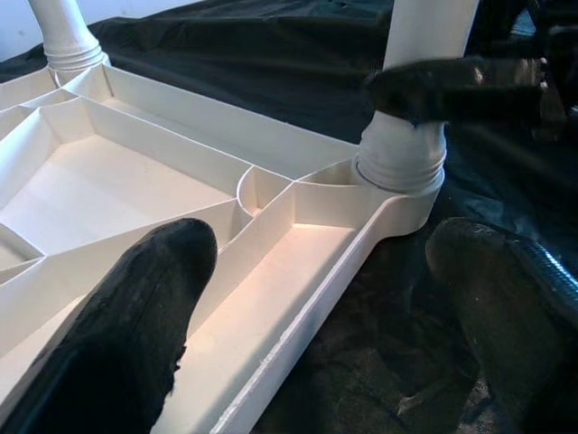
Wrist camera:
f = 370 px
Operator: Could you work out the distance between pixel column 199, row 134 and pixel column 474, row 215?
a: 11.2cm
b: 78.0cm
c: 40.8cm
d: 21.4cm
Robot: d
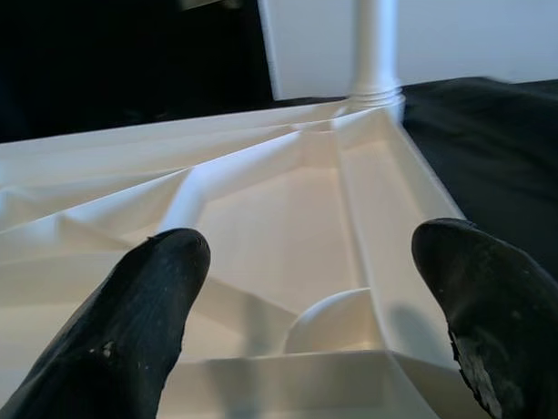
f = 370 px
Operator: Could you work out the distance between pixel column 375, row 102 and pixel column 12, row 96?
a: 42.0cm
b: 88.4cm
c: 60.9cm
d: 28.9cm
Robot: b
